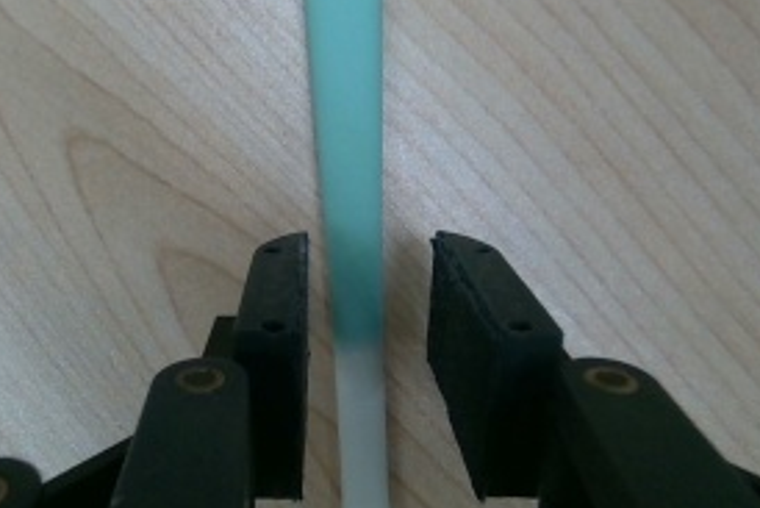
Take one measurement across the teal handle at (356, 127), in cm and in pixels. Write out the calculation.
Real size: about 1.2 cm
Opposite edges: (317, 130), (381, 126)
Size in pixels = sqrt((381 - 317)^2 + (130 - 126)^2) = 64 px
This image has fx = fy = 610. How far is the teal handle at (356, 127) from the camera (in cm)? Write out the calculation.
Depth = focal length * real size / size in pixels = 610 * 1.2 / 64 = 11.4 cm
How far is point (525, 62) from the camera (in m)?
0.117
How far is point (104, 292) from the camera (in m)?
0.116
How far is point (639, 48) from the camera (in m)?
0.118
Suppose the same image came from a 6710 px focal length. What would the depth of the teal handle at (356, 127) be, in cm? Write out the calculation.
Depth = focal length * real size / size in pixels = 6710 * 1.2 / 64 = 125.8 cm
